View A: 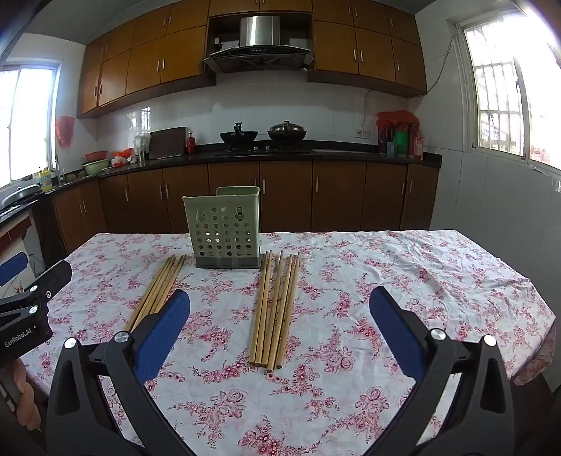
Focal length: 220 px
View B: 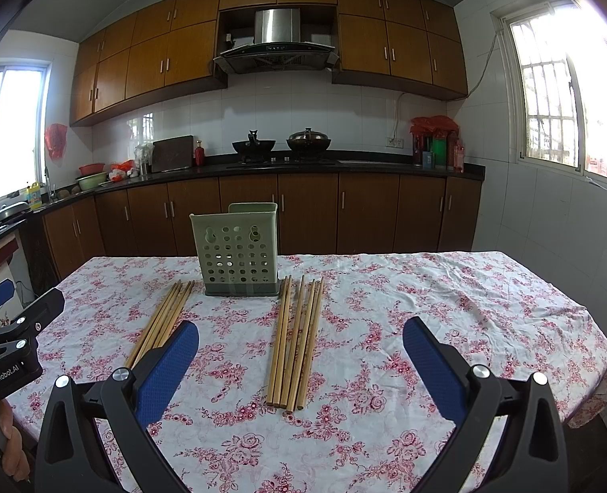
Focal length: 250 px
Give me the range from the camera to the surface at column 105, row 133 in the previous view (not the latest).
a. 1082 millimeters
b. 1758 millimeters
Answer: b.
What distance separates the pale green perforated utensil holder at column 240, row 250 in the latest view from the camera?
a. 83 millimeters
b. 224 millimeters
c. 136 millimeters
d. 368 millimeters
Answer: d.
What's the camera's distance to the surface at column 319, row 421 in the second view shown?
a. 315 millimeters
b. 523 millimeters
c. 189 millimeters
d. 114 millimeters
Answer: c.
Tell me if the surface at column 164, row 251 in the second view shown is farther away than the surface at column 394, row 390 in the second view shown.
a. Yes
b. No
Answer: a.
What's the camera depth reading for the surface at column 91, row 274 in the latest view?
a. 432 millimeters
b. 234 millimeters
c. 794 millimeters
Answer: a.
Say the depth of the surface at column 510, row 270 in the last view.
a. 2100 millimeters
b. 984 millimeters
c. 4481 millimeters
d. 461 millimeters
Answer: d.
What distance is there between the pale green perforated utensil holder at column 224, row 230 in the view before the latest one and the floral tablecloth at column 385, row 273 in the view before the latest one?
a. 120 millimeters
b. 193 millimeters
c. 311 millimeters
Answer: c.
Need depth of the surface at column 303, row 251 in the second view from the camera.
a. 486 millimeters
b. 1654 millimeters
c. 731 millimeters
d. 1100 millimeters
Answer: b.
